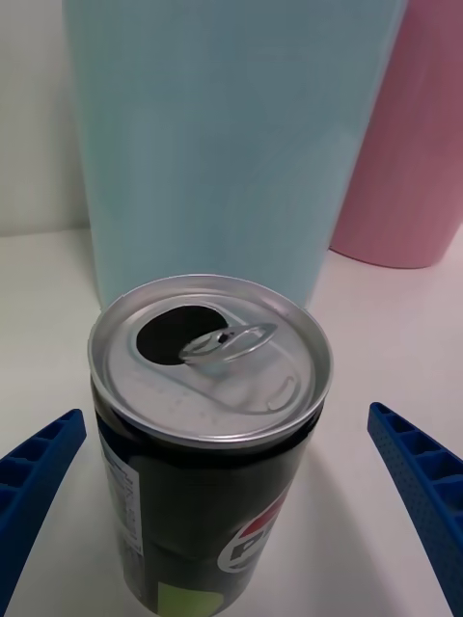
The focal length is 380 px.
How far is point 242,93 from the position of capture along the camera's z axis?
0.454ft

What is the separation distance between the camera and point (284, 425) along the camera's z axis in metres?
0.07

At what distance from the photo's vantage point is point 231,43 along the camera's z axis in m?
0.13

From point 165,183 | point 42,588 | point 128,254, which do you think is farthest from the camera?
point 128,254

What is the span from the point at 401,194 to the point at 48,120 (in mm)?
275

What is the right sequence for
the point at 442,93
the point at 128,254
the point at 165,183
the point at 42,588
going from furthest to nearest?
the point at 442,93
the point at 128,254
the point at 165,183
the point at 42,588

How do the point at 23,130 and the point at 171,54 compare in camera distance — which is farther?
the point at 23,130

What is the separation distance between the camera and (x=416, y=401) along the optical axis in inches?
8.33

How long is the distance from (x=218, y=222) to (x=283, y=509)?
0.12 meters

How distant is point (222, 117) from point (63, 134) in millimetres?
200

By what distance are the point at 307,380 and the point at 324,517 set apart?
0.10 metres

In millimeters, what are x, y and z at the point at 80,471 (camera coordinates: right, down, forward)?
(-64, 69, 160)

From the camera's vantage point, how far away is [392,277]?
12.89 inches

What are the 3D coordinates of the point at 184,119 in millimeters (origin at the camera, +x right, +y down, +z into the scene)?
(-17, -74, 145)

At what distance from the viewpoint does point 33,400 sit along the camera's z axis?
0.615 ft

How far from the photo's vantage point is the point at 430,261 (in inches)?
13.52

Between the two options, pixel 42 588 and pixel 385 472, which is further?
pixel 385 472

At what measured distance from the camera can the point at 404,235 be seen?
31.8 cm

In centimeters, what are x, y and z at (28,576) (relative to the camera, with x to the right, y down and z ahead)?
(-6.9, 9.1, 12.9)

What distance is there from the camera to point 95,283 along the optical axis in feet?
0.90

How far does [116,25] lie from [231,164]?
63mm

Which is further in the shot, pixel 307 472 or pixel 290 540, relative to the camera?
pixel 307 472

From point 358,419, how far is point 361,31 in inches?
6.72
